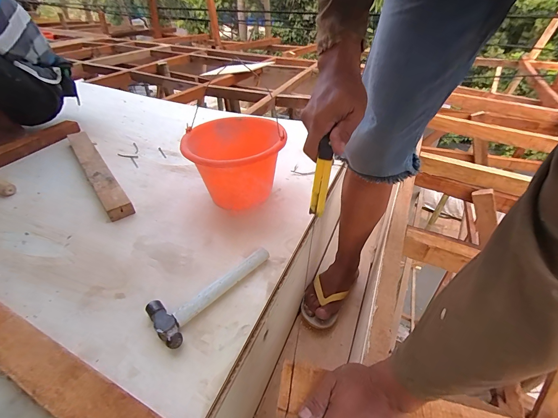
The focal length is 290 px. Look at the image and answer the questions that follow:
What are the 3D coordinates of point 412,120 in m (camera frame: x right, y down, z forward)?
(0.235, -0.156, 0.504)

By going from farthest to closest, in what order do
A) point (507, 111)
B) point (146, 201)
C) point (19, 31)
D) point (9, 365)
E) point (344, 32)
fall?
point (507, 111)
point (19, 31)
point (146, 201)
point (9, 365)
point (344, 32)

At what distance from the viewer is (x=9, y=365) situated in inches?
15.02

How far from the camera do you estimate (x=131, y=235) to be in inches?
25.29

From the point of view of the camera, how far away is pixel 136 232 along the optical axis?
64.6cm

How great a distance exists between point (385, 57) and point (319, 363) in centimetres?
64.4

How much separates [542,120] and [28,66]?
2266 millimetres

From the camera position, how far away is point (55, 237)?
2.111ft

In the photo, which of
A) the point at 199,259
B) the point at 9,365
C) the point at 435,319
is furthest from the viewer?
the point at 199,259

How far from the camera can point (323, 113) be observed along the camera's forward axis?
34.7 centimetres

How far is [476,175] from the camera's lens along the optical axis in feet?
3.06

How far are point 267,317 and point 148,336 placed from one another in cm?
19.1

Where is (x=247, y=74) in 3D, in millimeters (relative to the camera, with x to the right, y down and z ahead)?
(-233, -994, 2113)

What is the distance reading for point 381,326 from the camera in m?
0.48

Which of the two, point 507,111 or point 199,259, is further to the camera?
point 507,111

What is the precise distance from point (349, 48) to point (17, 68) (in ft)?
3.44

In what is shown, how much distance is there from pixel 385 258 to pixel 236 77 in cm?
180.9

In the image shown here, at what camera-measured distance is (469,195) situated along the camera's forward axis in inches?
37.68

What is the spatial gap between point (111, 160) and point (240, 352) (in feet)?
2.52

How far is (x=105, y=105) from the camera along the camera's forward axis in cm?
126.2

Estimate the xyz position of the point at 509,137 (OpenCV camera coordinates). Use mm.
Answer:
(993, -307, 1237)

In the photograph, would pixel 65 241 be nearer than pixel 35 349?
No

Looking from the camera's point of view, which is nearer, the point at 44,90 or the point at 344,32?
the point at 344,32
